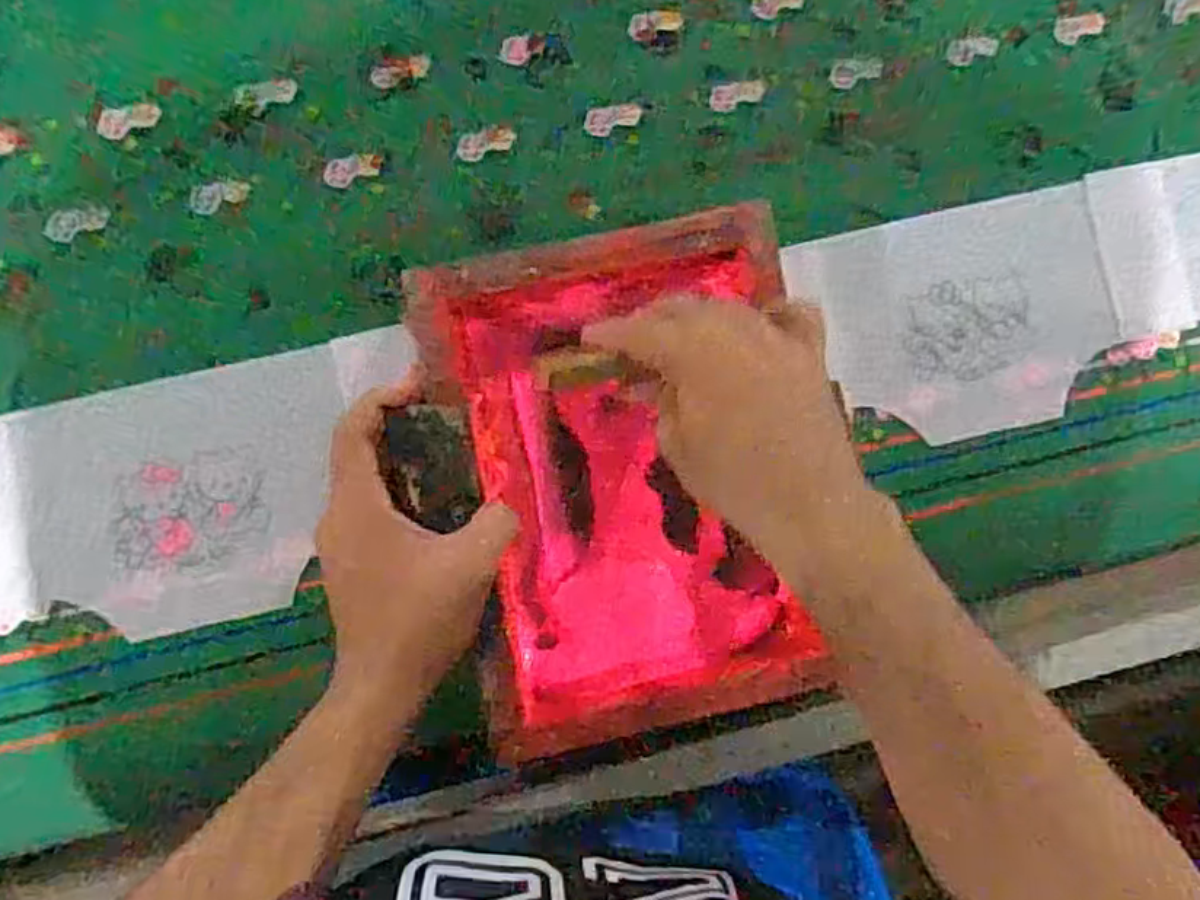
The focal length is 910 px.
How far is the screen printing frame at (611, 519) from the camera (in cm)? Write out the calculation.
Endpoints: (583, 237), (683, 723)
True size ≈ 28.3 cm
Size in the image = √((683 − 583)² + (723 − 237)²) = 496 px
Distance from the camera = focal length × true size ÷ size in the image = 910 × 28.3 ÷ 496 = 51.9 cm
